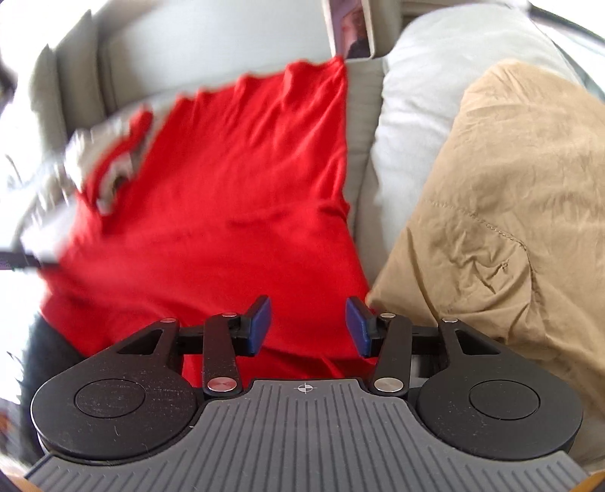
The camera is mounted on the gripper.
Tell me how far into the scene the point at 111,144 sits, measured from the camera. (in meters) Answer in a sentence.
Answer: From where the picture was taken, the point at 111,144 is about 0.433 meters away.
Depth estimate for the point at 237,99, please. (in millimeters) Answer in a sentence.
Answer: Looking through the camera, the point at 237,99 is about 447 millimeters away.
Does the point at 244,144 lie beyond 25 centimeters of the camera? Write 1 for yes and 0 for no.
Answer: 1
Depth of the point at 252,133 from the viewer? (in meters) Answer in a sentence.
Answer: Relative to the camera, the point at 252,133 sits at a depth of 0.370 meters.
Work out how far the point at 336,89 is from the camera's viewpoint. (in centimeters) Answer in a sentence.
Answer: In this image, the depth of the point at 336,89 is roughly 38.2 centimeters.
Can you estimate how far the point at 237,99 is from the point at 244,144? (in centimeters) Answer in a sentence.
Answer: Between the point at 244,144 and the point at 237,99, the distance is 15.4 centimeters.
